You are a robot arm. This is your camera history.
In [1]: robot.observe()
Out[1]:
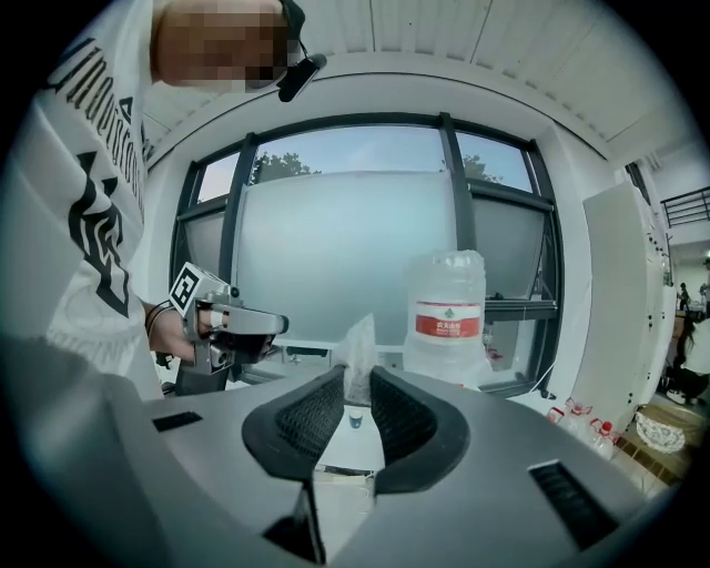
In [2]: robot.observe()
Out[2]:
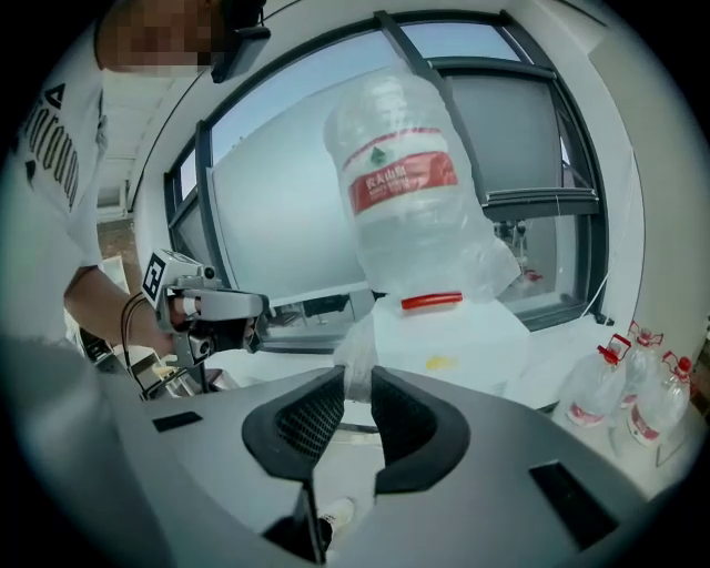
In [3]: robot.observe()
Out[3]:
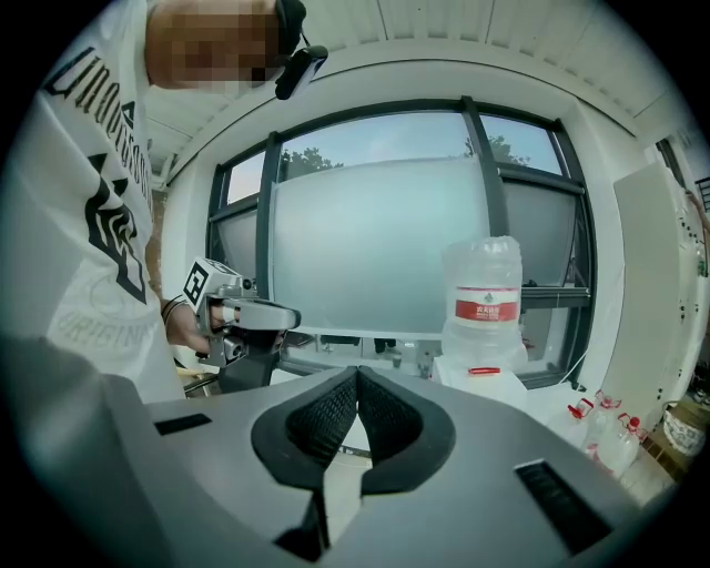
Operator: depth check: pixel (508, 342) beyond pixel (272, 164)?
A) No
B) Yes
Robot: A) No
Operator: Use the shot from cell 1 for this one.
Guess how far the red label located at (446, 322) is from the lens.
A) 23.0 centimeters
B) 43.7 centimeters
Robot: B) 43.7 centimeters
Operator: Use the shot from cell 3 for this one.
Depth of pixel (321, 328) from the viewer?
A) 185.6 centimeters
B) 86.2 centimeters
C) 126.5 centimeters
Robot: C) 126.5 centimeters
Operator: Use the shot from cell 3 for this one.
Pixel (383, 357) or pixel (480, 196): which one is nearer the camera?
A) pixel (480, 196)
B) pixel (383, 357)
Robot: A) pixel (480, 196)
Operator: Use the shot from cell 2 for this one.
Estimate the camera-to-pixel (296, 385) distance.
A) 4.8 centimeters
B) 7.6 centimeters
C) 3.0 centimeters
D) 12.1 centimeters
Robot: B) 7.6 centimeters
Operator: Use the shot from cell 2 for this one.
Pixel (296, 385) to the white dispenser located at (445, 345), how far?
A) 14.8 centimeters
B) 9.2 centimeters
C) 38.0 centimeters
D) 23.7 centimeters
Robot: D) 23.7 centimeters
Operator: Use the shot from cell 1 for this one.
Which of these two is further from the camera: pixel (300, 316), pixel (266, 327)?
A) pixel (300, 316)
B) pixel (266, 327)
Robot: A) pixel (300, 316)
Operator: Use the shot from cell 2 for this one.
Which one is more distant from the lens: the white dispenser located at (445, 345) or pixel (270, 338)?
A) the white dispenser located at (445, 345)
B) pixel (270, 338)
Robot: B) pixel (270, 338)
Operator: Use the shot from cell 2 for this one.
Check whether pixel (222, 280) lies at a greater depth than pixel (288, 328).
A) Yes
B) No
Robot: B) No
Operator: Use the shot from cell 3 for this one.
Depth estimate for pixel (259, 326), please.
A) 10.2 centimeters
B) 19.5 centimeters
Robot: B) 19.5 centimeters
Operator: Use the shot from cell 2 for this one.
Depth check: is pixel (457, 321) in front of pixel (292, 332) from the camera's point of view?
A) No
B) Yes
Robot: B) Yes
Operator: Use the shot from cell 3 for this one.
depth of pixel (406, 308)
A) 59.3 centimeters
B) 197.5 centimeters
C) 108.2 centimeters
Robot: C) 108.2 centimeters
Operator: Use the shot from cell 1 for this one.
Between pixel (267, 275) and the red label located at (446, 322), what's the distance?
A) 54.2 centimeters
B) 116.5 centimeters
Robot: B) 116.5 centimeters
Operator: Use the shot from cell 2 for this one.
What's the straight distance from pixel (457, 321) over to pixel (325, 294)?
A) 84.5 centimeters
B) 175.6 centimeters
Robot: A) 84.5 centimeters
